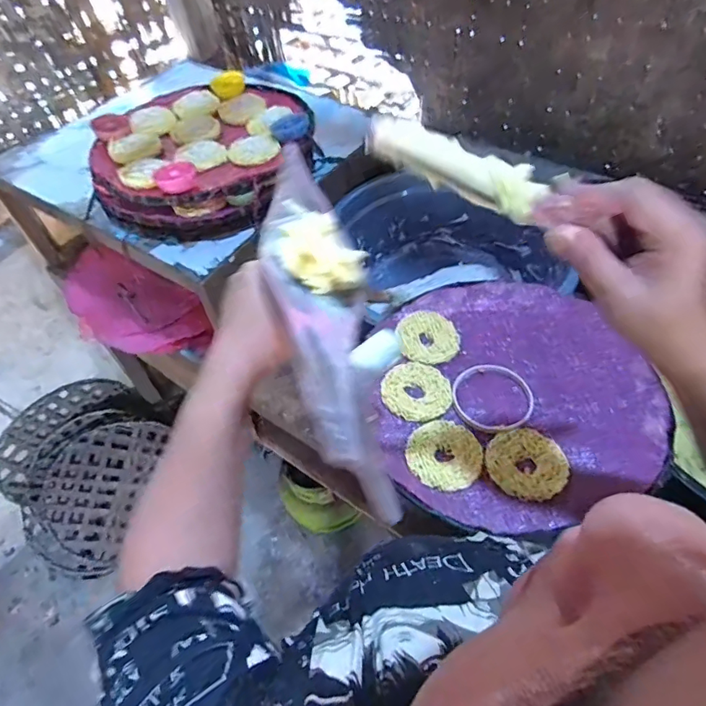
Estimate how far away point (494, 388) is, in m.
0.56
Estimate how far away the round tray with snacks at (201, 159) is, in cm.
79.8
